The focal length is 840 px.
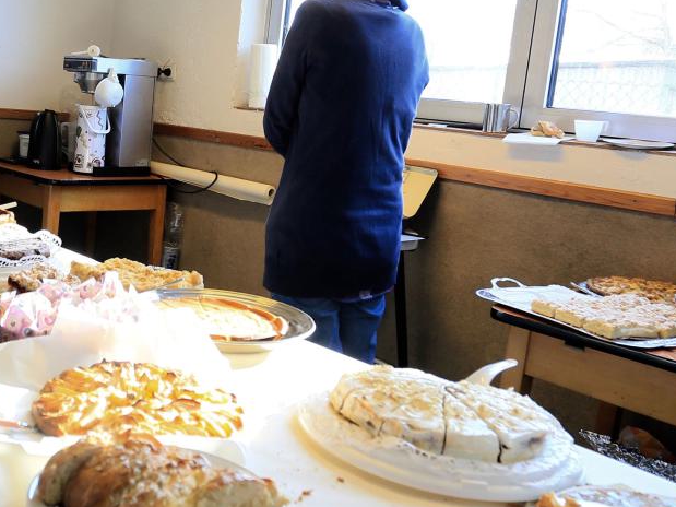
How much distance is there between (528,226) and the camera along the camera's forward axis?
2.64 meters

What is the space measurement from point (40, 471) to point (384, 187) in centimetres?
166

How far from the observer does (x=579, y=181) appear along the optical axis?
2521 mm

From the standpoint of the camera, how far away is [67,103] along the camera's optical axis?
3880 mm

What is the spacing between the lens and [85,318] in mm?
1009

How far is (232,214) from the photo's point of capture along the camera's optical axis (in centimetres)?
353

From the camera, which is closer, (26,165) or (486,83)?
(486,83)

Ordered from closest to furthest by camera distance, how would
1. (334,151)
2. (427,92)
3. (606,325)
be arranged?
(606,325), (334,151), (427,92)

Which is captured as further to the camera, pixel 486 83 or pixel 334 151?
pixel 486 83

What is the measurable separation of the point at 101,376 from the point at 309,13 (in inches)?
58.3

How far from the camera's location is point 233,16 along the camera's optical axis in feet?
11.3

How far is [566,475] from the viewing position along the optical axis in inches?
35.3

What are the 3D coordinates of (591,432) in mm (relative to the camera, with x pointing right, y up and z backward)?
(640, -468, -2421)

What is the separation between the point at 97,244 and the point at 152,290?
2.86 m

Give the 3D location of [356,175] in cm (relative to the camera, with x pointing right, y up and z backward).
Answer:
(4, 20, -222)

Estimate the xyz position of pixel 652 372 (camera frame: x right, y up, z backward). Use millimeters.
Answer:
(575, -223, -1770)

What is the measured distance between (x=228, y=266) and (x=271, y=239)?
4.22 ft

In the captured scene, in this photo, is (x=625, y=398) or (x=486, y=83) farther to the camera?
(x=486, y=83)

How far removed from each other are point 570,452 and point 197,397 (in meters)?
0.39

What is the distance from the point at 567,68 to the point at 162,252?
176 centimetres

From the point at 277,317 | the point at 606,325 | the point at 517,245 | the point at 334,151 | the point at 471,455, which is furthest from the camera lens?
the point at 517,245

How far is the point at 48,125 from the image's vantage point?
11.4 ft

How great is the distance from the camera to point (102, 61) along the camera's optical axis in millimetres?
3387
